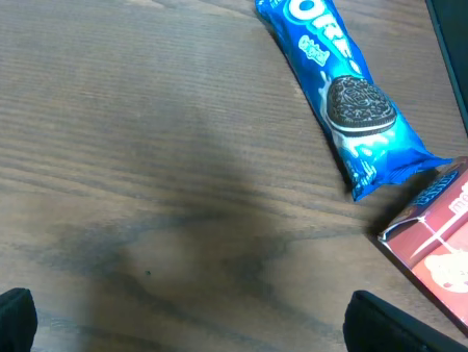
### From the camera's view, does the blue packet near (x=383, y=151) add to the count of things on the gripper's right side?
yes

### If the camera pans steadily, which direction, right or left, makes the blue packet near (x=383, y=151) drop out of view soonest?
left

